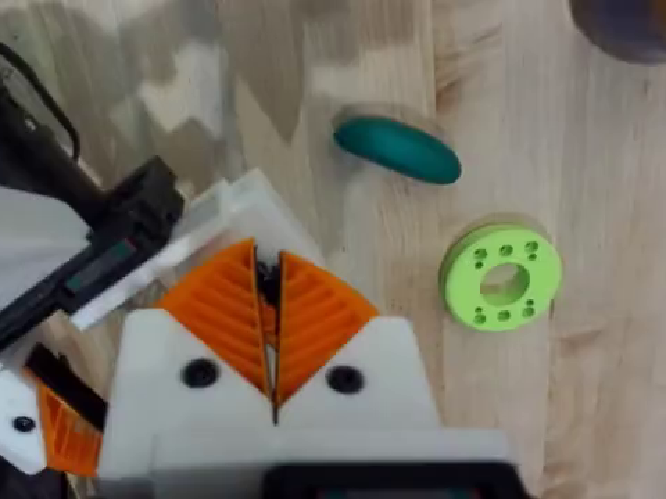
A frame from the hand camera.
<question>Not the length, the width: how wide is the vegetable? Answer in a sentence.</question>
<answer>The real width of the vegetable is roughly 3cm.</answer>
<question>Give an estimate of the overall length of the vegetable. Answer in a sentence.</question>
<answer>The length of the vegetable is about 9cm.</answer>
<question>What's the camera depth reading for the vegetable? Answer in a sentence.</question>
<answer>The estimated depth of the vegetable from the camera is 33cm.</answer>
